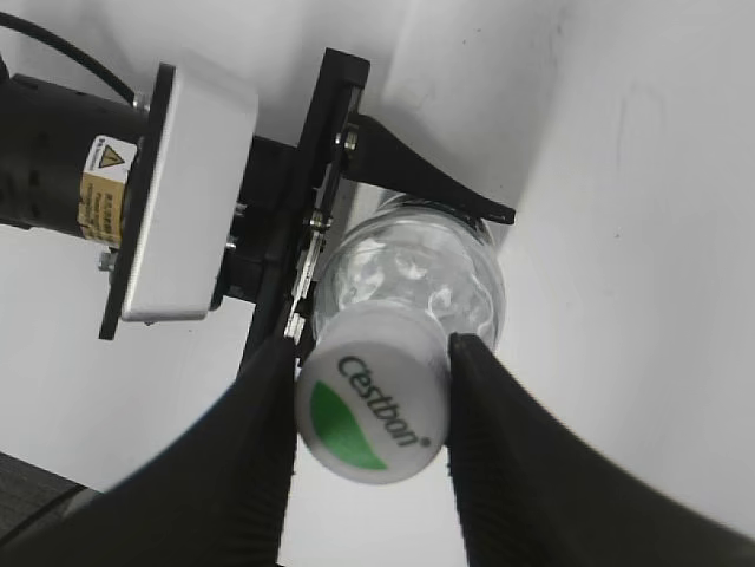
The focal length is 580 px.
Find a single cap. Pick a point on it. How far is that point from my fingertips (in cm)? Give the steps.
Where the fingertips would meet: pixel (374, 382), depth ~ 12.1 cm
Single cap: pixel (372, 405), depth ~ 11.5 cm
Forward = object depth - fingertip depth = 11.5 - 12.1 = -0.6 cm
Right of the fingertips ~ 0.0 cm
Down from the fingertips ~ 0.3 cm
Distance = sqrt(forward**2 + right**2 + down**2) = sqrt((-0.6)**2 + 0.0**2 + 0.3**2) = 0.7 cm
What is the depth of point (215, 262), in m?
0.164
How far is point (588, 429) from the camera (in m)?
0.295
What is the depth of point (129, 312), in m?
0.160
